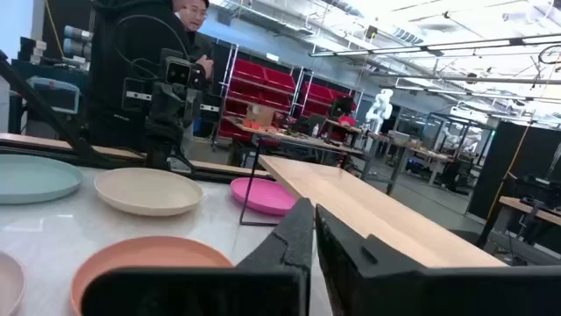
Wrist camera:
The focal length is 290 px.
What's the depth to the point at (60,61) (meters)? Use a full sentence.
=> The point at (60,61) sits 2.42m from the camera.
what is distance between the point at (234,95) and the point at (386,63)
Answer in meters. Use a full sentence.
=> The 3D distance between the point at (234,95) and the point at (386,63) comes to 2.92m.
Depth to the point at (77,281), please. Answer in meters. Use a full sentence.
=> From the lens, the point at (77,281) is about 0.30m away.
